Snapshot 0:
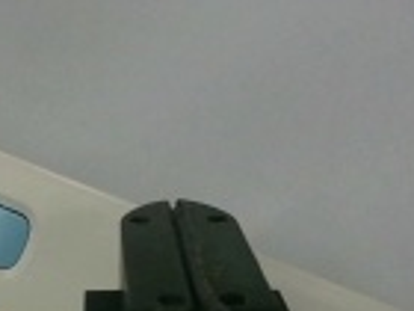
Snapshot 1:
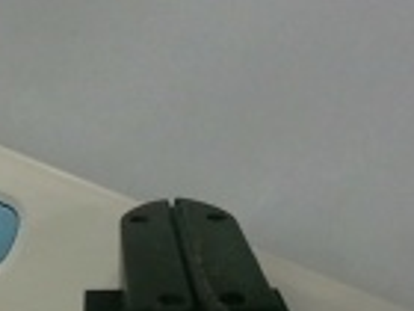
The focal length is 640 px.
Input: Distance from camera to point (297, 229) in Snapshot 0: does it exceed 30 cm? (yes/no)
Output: No
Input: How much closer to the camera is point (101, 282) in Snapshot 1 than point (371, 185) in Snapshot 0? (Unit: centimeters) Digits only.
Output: 3.9
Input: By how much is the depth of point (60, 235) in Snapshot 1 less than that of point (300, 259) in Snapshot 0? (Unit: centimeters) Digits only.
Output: 3.3
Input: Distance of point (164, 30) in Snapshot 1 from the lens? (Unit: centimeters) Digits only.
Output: 15.3
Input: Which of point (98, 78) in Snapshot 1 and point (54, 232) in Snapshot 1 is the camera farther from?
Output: point (98, 78) in Snapshot 1
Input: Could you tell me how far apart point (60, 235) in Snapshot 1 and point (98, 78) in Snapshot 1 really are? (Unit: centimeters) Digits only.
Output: 4.9
